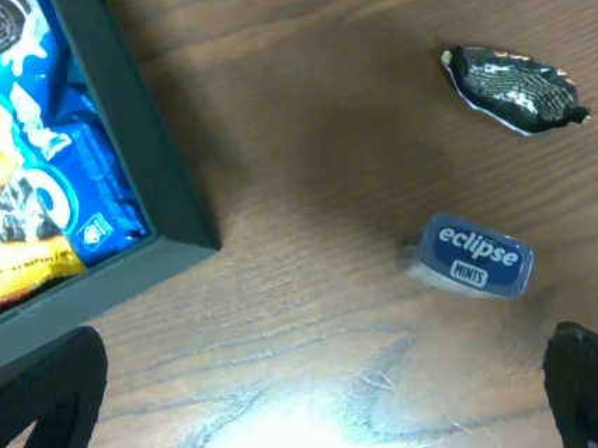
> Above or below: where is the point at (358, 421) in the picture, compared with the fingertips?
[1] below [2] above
1
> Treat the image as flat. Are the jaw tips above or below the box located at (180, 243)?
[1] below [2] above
1
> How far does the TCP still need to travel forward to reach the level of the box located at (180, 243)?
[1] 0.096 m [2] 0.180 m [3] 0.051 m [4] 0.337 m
1
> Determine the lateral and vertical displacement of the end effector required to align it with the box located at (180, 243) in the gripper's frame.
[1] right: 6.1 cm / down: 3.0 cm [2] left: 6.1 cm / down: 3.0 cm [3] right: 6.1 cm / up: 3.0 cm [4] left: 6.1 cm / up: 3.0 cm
2
